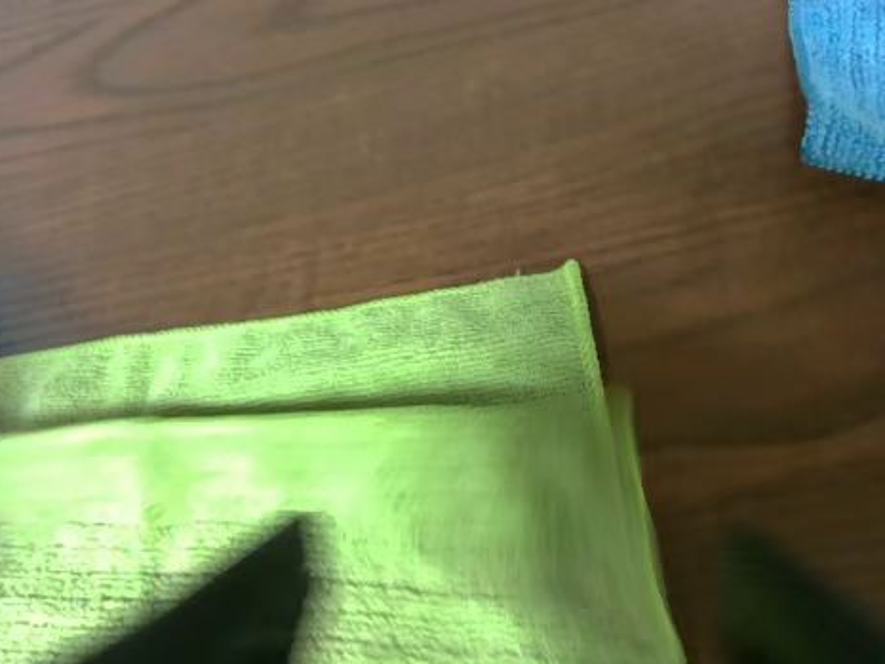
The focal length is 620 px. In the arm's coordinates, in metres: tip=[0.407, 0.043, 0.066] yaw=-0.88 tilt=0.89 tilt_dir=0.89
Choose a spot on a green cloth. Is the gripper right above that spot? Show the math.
Green cloth: at (412, 417)
Where the gripper would land: (580, 593)
Gap right in the image ≈ -0.046 m
Gap up in the image ≈ 0.047 m
Image right, in the arm's axes = (cos(yaw), sin(yaw)) = (cos(-0.88), sin(-0.88)) = (0.637, -0.771)
Image up, in the arm's axes = (-sin(yaw), cos(yaw)) = (0.771, 0.637)
Move = gap right × image right + gap up × image up = -0.046 × (0.637, -0.771) + 0.047 × (0.771, 0.637) = (0.007, 0.065) m
New position = tip + move = (0.407, 0.043) + (0.007, 0.065) = (0.414, 0.108) m
Distance to move = √(0.007² + 0.065²) = 0.065 m
Lined up (within 0.02 m)? 0.065 ≥ 0.02, so no
